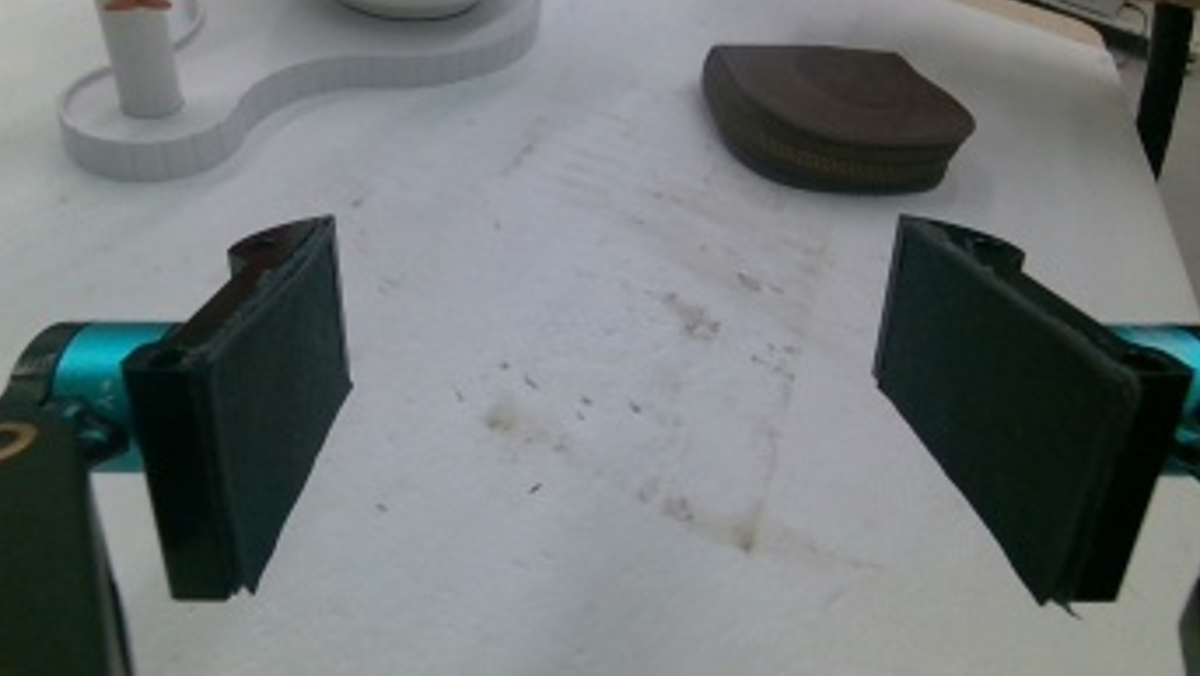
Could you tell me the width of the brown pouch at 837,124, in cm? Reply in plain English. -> To fit around the brown pouch at 837,124, the fingers should spread 11.0 centimetres.
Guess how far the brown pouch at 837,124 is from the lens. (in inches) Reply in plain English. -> The distance from the camera to the brown pouch at 837,124 is 11.9 inches.
